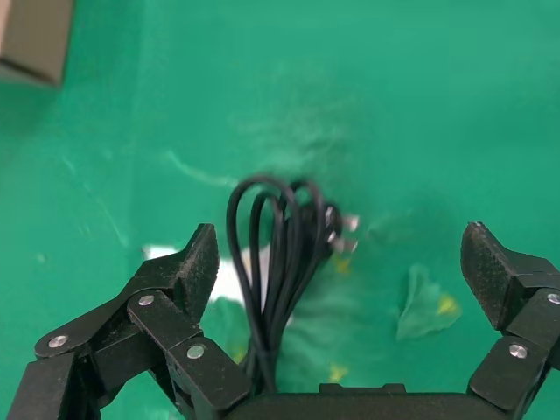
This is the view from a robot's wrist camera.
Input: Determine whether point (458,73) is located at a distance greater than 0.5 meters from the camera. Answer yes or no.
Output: No.
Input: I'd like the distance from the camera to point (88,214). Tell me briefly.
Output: The depth is 0.276 meters.
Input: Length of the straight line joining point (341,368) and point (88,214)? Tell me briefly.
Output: ~0.200 meters
